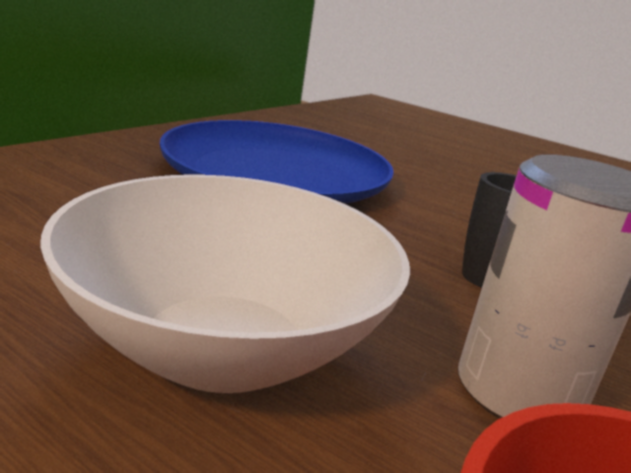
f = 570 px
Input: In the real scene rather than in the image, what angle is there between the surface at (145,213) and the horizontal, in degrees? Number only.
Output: 61
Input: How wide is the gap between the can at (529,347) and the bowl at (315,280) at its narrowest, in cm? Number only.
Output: 3.9
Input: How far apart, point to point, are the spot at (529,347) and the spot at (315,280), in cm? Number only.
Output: 12.5
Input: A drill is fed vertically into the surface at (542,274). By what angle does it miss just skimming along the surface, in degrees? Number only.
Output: 0
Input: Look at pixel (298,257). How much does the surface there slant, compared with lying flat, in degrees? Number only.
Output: 51
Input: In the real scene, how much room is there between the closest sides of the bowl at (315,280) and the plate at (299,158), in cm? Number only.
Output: 9.6
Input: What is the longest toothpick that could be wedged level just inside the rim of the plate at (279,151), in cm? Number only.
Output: 21.7
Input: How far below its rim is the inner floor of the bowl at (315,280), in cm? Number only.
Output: 6.0
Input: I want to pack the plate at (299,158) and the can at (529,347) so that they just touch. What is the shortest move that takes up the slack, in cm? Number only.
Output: 18.8
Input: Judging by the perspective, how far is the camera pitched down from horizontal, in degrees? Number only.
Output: 24
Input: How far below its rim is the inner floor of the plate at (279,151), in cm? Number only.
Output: 2.2
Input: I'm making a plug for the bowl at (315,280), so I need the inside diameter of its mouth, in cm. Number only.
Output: 16.5
